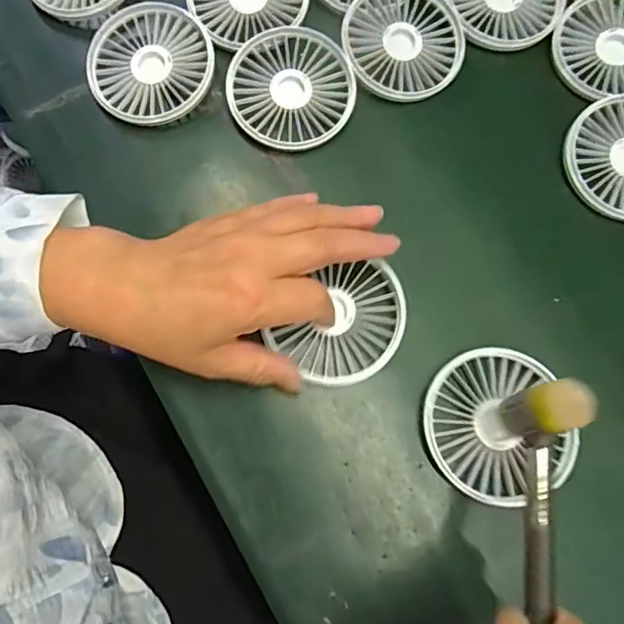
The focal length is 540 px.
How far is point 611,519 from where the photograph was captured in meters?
0.332

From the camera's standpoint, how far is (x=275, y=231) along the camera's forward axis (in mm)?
287

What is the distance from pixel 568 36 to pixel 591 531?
328mm

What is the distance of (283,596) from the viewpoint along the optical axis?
31.0cm

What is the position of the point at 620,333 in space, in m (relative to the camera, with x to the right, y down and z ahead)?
(0.194, 0.013, 0.354)

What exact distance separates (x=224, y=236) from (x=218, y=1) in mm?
207

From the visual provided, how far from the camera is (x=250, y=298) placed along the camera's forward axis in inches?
10.63

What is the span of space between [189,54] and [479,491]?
0.337 meters

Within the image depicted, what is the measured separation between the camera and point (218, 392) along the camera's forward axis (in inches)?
12.99

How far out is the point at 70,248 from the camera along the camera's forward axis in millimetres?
279

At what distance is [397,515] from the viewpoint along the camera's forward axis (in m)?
0.322

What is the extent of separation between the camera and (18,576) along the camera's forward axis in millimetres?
255

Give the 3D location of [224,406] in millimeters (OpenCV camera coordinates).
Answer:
(-54, 57, 329)

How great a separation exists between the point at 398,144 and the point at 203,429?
226mm

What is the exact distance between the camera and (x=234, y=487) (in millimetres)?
321

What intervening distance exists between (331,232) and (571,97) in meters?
0.216

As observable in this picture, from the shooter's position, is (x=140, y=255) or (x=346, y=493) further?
(x=346, y=493)

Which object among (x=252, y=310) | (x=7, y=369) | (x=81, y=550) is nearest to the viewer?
(x=252, y=310)

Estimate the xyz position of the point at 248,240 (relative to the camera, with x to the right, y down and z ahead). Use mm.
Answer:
(-34, -38, 283)

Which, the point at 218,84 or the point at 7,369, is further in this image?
the point at 7,369

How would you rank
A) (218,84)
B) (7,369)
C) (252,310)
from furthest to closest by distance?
1. (7,369)
2. (218,84)
3. (252,310)

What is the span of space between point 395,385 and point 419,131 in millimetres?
173
